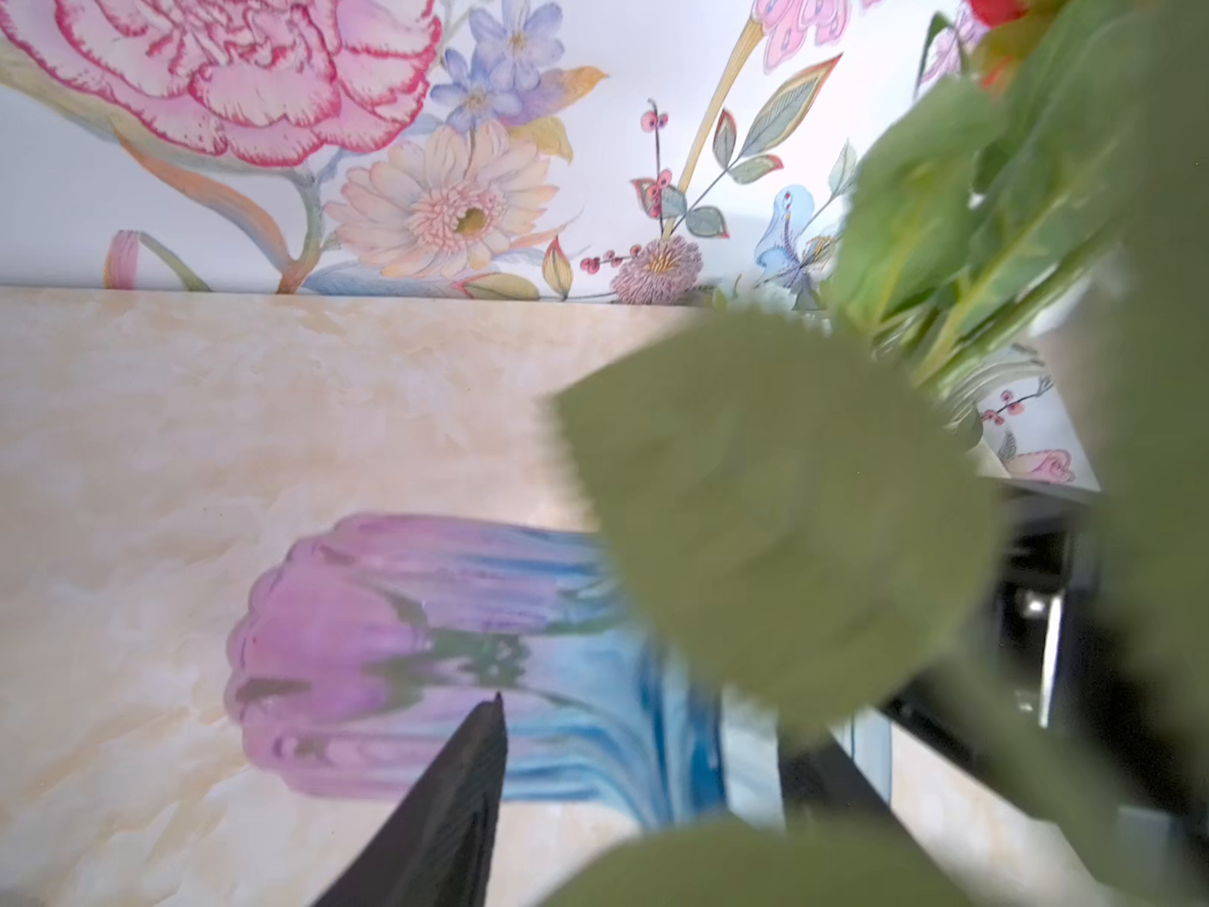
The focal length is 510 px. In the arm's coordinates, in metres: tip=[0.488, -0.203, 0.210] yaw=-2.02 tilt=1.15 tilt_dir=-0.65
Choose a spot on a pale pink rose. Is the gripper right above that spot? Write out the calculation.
Pale pink rose: at (260, 80)
Going straight down, the gripper lands at: (474, 799)
Offset right in the image: about -0.169 m
Offset up in the image: about 0.256 m
Image right, in the arm's axes = (cos(yaw), sin(yaw)) = (cos(-2.02), sin(-2.02)) = (-0.434, -0.901)
Image up, in the arm's axes = (-sin(yaw), cos(yaw)) = (0.901, -0.434)
Move = offset right * image right + offset up * image up = -0.169 * (-0.434, -0.901) + 0.256 * (0.901, -0.434) = (0.304, 0.041) m
Goal = tip + move = (0.488, -0.203) + (0.304, 0.041) = (0.792, -0.162) m
Distance to move = sqrt(0.304^2 + 0.041^2) = 0.307 m
Lined up (within 0.02 m)? 0.307 >= 0.02, so no
